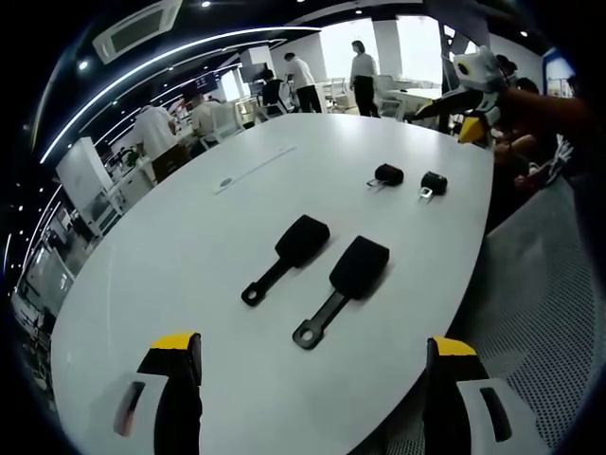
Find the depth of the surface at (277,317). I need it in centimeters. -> Around 24.0 centimetres
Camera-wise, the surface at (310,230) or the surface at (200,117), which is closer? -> The surface at (310,230)
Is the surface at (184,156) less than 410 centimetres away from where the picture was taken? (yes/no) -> Yes
